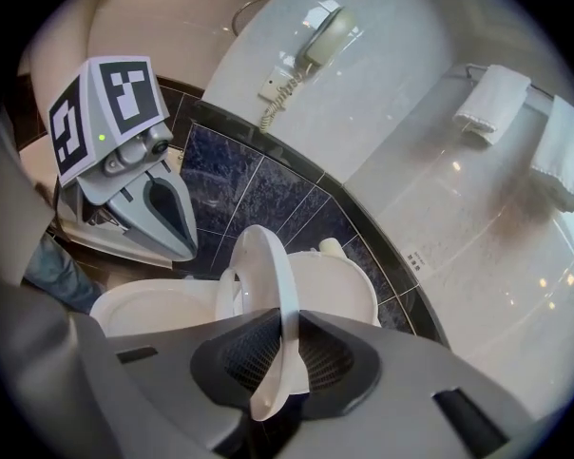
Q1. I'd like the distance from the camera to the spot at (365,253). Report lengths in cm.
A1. ~42.7 cm

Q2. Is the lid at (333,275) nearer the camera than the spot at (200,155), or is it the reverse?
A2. The lid at (333,275)

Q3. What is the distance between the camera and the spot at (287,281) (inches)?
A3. ~4.7 in

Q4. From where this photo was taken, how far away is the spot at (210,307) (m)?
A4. ~0.426 m

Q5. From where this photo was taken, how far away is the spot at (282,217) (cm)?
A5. ~64.9 cm

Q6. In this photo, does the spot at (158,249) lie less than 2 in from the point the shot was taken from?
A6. Nope

